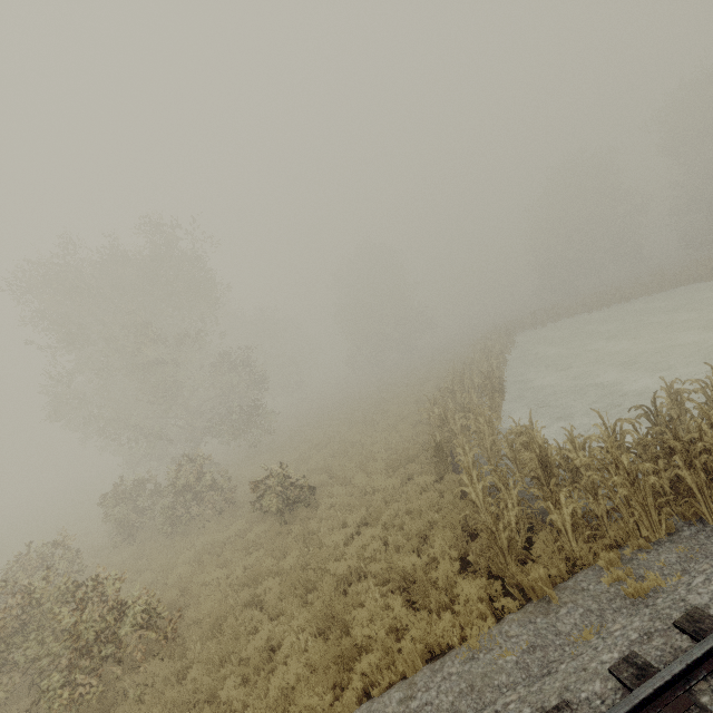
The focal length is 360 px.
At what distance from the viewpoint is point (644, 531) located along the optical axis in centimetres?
603

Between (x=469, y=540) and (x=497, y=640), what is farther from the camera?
(x=469, y=540)

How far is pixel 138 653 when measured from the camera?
7.52 meters

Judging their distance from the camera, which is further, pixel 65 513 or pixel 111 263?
pixel 65 513

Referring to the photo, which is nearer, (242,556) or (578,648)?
(578,648)

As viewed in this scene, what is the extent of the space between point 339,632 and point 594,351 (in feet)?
71.8

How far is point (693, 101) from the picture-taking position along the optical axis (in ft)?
112

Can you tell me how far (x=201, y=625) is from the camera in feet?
27.6

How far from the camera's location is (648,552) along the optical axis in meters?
5.70

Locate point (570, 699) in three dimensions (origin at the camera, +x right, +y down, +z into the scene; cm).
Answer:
(242, 386, 402)

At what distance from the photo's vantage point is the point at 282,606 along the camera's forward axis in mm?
8016

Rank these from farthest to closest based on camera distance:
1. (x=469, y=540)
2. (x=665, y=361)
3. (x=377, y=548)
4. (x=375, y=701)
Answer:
(x=665, y=361)
(x=377, y=548)
(x=469, y=540)
(x=375, y=701)

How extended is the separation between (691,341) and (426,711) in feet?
67.6

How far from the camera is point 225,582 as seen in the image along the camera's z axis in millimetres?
9281

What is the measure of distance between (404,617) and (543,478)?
4.11 m

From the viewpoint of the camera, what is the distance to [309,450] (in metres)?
20.2

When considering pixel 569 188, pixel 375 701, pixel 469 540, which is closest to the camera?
pixel 375 701

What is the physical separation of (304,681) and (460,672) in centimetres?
259
